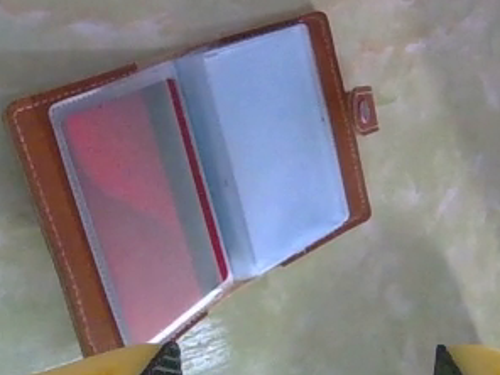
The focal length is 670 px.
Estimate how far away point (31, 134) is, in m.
0.204
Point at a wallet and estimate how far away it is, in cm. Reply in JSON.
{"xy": [186, 174], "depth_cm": 25.6}
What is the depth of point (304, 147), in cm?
29.4
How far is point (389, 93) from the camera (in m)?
0.345
